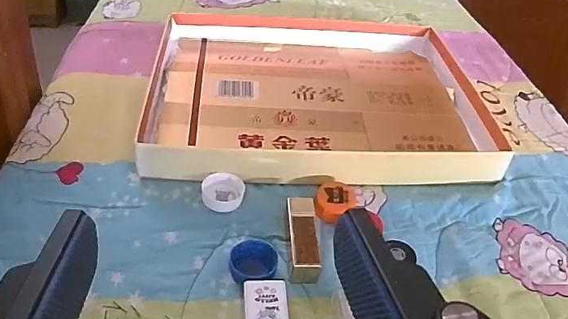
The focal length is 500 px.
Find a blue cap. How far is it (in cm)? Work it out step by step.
Location: (253, 261)
Endpoints: (229, 261), (279, 261)
Apparent size = 279 - 229 = 50 px
Physical size ≈ 3.1 cm
Depth = focal length * physical size / apparent size = 500 * 3.1 / 50 = 31.0 cm
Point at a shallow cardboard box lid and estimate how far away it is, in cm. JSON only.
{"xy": [324, 166], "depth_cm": 35.3}
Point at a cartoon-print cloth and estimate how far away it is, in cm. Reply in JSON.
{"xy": [143, 237], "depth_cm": 31.5}
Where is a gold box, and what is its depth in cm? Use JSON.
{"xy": [304, 238], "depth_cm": 30.0}
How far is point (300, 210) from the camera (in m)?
0.323
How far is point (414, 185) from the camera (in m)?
0.361
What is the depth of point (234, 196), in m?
0.349
